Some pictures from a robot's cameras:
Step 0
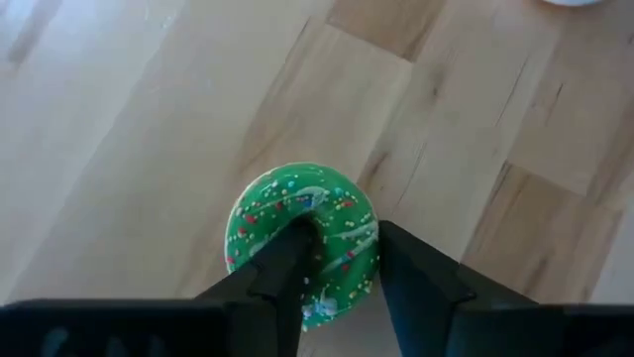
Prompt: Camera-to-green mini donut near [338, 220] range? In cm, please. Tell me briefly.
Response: Approximately 8.6 cm.

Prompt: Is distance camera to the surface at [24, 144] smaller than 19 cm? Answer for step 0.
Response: yes

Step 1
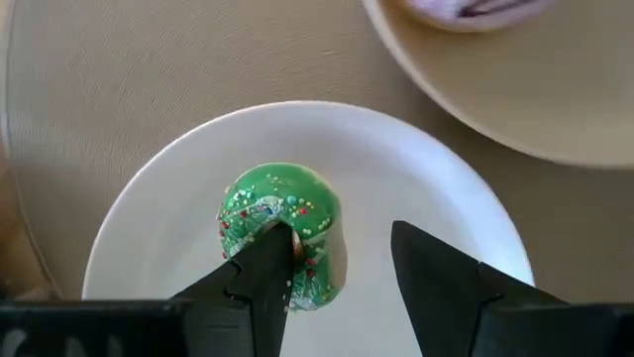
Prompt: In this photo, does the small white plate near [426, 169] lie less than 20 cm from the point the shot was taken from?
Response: yes

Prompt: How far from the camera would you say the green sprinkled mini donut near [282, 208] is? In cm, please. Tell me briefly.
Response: Estimated at 9.6 cm.

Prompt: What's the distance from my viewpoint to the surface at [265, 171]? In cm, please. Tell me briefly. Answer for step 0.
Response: The camera is 10.8 cm from the surface at [265, 171].

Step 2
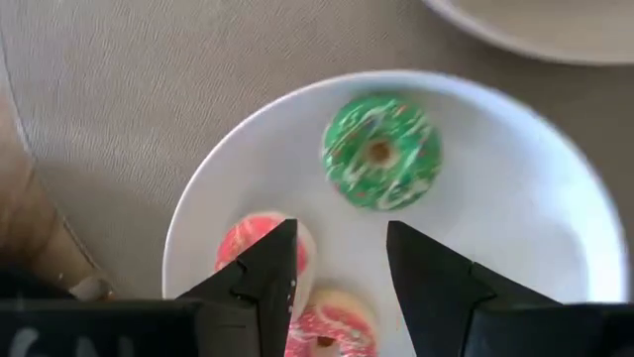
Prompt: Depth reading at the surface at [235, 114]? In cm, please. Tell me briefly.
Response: Depth: 14.9 cm.

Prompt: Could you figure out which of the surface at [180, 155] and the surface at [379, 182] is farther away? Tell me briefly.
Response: Farther: the surface at [180, 155]

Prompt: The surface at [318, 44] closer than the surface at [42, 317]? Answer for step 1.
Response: no

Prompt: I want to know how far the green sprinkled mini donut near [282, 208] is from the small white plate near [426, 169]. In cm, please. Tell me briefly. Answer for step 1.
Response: Around 7.1 cm, point to point.

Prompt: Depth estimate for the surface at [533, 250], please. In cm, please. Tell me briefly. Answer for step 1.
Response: 15.5 cm from the camera.

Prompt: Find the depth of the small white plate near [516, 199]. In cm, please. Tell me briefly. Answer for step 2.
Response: Depth: 14.4 cm.

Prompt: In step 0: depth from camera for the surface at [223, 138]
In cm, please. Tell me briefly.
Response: Estimated at 10.9 cm.

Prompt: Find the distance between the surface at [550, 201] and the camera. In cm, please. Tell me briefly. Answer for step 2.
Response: About 13.8 cm.

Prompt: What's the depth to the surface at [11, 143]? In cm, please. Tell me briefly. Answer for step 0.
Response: I'd estimate 11.0 cm.

